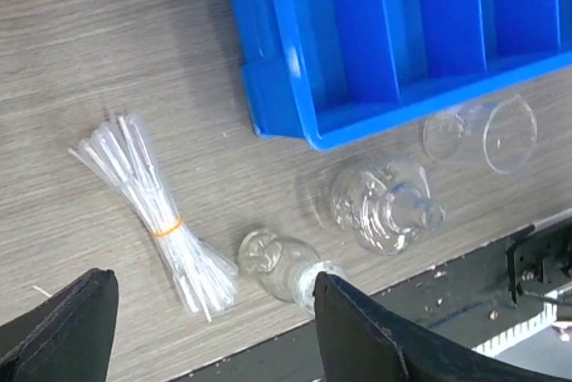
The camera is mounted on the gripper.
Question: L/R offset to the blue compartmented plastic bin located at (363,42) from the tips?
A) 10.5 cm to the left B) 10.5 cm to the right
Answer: B)

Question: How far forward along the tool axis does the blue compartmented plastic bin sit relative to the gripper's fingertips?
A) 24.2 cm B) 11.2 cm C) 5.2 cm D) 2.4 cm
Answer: A)

